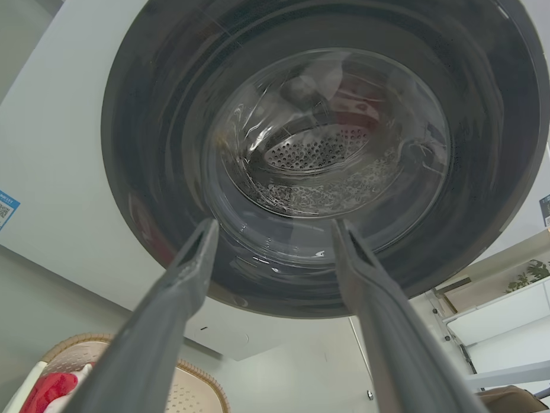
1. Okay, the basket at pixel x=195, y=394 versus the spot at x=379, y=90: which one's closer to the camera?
The spot at x=379, y=90.
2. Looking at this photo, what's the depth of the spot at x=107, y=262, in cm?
45cm.
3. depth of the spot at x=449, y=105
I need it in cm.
30cm.
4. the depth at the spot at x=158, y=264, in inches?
18in.
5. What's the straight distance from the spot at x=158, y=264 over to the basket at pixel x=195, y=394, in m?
0.23m.
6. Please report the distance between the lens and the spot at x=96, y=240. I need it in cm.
42cm.
